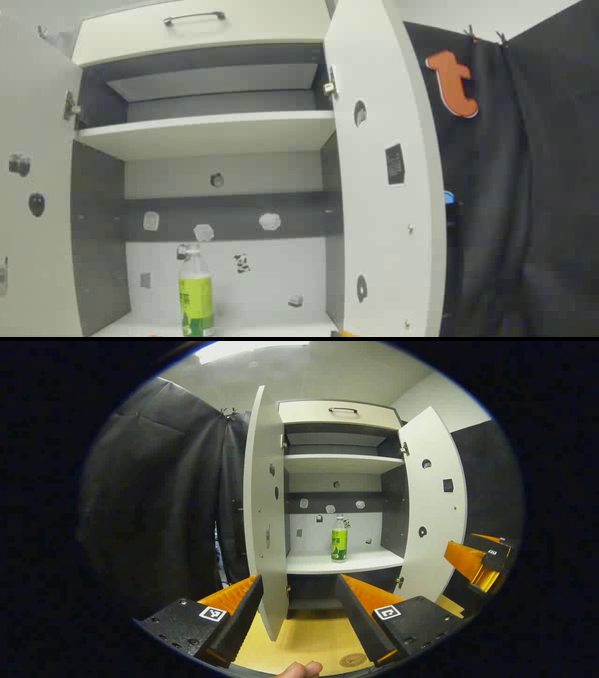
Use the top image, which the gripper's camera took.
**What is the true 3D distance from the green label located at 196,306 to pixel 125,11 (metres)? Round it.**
0.68

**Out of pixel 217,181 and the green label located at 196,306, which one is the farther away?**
pixel 217,181

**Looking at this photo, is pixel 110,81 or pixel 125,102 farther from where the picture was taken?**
pixel 125,102

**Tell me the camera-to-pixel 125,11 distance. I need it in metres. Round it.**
0.51

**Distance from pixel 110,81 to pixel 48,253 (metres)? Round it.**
0.44

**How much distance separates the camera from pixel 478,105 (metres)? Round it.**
0.98

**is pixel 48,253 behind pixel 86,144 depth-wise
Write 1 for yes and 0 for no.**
0

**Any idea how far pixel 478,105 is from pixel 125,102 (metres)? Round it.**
1.10

